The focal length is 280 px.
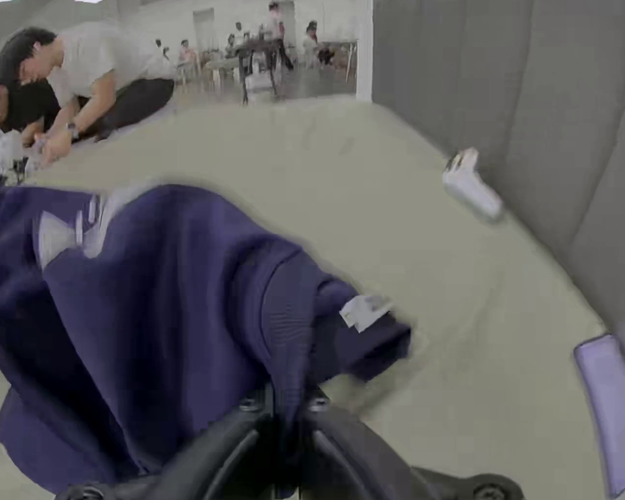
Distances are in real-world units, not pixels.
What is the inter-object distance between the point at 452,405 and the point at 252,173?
0.429m

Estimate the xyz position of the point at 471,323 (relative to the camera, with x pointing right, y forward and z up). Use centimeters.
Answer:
(15.6, 23.7, -6.9)

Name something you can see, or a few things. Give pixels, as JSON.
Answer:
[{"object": "small white tag", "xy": [365, 311]}]

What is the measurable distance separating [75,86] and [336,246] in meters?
1.241

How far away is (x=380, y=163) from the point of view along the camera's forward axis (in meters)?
0.498

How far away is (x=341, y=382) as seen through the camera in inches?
7.72

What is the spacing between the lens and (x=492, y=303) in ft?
0.836

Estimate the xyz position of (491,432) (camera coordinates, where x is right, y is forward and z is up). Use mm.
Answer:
(145, 158, -138)

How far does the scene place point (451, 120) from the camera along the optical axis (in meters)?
0.475

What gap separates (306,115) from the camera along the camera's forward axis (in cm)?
77.7

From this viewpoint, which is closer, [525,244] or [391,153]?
[525,244]

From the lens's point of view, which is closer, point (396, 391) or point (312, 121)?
point (396, 391)

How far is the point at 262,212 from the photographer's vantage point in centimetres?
36.3

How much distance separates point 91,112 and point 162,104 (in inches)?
13.37

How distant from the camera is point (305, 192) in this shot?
0.405 m

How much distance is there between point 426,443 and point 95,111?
4.201ft

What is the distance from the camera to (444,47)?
427mm

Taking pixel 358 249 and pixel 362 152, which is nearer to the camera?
pixel 358 249
